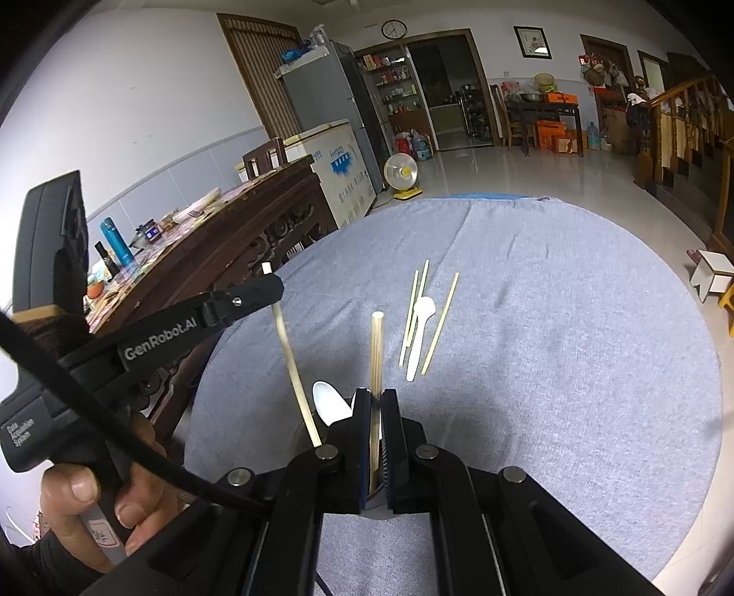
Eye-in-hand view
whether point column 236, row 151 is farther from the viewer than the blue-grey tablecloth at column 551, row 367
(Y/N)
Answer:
Y
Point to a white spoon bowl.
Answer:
column 328, row 408
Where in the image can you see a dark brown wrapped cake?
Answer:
This photo doesn't show any dark brown wrapped cake.
